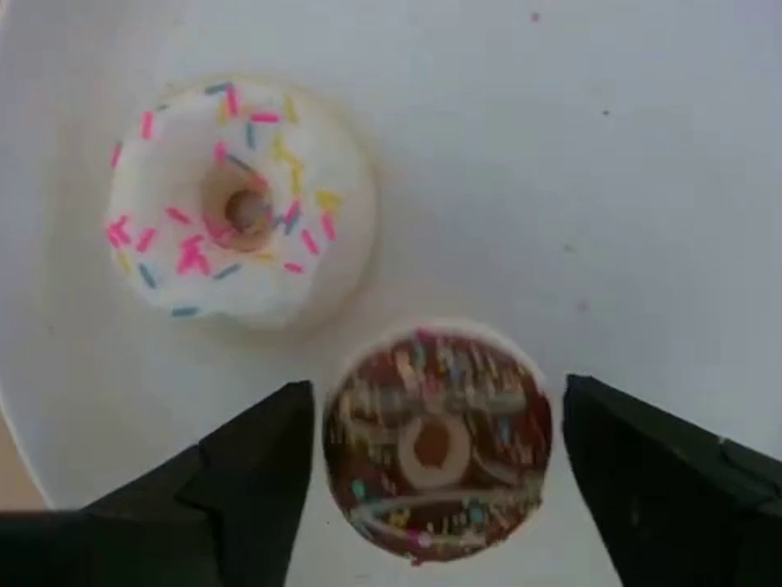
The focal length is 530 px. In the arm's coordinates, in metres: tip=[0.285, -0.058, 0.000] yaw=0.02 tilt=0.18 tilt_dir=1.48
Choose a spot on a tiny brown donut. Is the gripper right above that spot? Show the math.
Tiny brown donut: at (434, 444)
Going straight down, the gripper lands at: (434, 390)
Gap right in the image ~ -0.002 m
Gap up in the image ~ -0.003 m
Image right, in the arm's axes = (cos(yaw), sin(yaw)) = (cos(0.02), sin(0.02)) = (1.000, 0.020)
Image up, in the arm's axes = (-sin(yaw), cos(yaw)) = (-0.020, 1.000)
Move = gap right * image right + gap up * image up = -0.002 * (1.000, 0.020) + (-0.003) * (-0.020, 1.000) = (-0.002, -0.003) m
Goal = tip + move = (0.285, -0.058) + (-0.002, -0.003) = (0.283, -0.061) m
Length of the move = sqrt((-0.002)**2 + (-0.003)**2) = 0.004 m
Lined up (within 0.02 m)? 0.004 < 0.02, so yes
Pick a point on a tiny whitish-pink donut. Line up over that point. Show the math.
Tiny whitish-pink donut: at (238, 203)
Going straight down, the gripper lands at: (434, 390)
Gap right in the image ~ -0.036 m
Gap up in the image ~ 0.039 m
Image right, in the arm's axes = (cos(yaw), sin(yaw)) = (cos(0.02), sin(0.02)) = (1.000, 0.020)
Image up, in the arm's axes = (-sin(yaw), cos(yaw)) = (-0.020, 1.000)
Move = gap right * image right + gap up * image up = -0.036 * (1.000, 0.020) + 0.039 * (-0.020, 1.000) = (-0.037, 0.038) m
Goal = tip + move = (0.285, -0.058) + (-0.037, 0.038) = (0.248, -0.020) m
Length of the move = sqrt((-0.037)**2 + 0.038**2) = 0.053 m
Lined up before moving (within 0.02 m)? 0.053 >= 0.02, so no
